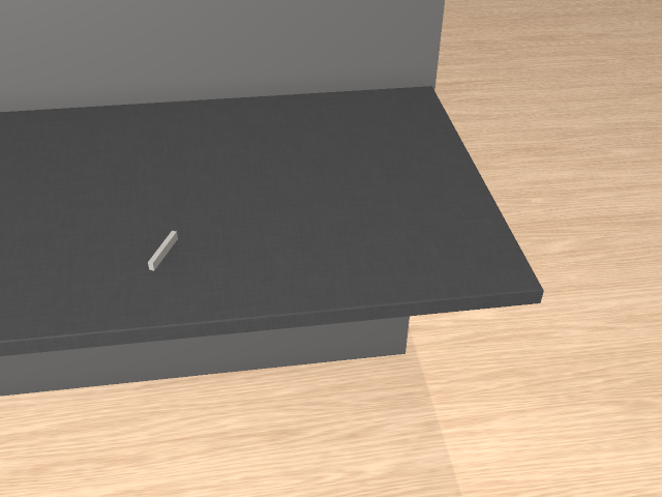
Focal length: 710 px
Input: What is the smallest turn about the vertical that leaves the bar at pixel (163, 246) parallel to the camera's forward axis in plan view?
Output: ~16 deg.
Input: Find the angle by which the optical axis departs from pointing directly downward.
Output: ~50 deg.
